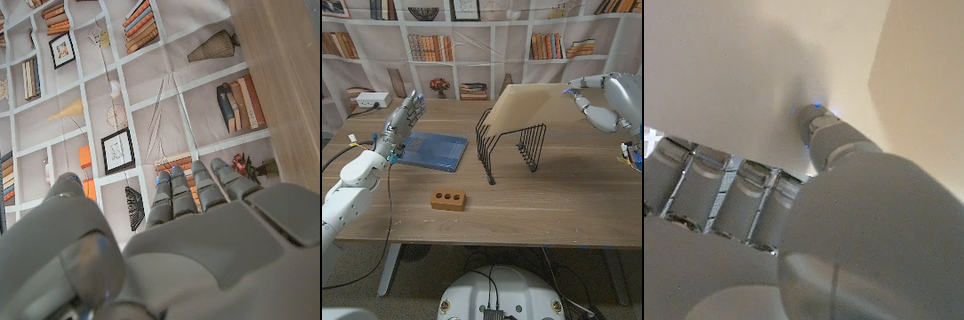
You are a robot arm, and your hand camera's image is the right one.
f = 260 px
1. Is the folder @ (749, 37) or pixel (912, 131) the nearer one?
The folder @ (749, 37)
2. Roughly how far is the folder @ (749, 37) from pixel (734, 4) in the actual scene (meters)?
0.015 meters
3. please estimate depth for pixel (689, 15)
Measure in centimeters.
11.0 centimeters
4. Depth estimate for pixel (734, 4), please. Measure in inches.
4.7 inches
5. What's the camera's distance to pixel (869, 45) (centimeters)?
15.5 centimeters
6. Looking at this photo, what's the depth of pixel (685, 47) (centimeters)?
11.0 centimeters
